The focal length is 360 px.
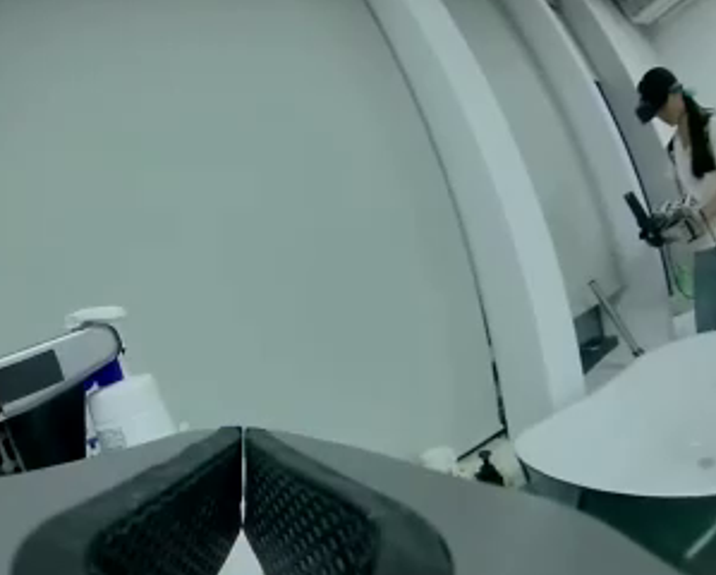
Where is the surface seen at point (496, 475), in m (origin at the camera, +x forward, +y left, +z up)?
(0.970, -0.397, -0.509)

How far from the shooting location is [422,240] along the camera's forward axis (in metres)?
1.17

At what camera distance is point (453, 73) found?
1.12 meters

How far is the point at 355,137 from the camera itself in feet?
3.62

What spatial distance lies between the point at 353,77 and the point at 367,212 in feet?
1.61

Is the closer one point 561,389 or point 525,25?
point 561,389

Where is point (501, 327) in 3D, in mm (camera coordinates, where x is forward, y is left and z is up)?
(1204, -467, -130)

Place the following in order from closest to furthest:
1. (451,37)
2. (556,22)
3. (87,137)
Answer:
(87,137)
(451,37)
(556,22)

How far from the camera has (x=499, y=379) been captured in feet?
4.09

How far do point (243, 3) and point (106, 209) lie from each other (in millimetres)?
875

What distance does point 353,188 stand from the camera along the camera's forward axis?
1072 mm

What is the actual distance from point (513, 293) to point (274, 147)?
844 mm

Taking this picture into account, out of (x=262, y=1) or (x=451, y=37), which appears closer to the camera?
(x=262, y=1)

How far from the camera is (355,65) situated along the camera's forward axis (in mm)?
1154

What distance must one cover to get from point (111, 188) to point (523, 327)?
1244mm

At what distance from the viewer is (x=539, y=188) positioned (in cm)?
151.9

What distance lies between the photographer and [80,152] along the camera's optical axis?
0.70 meters
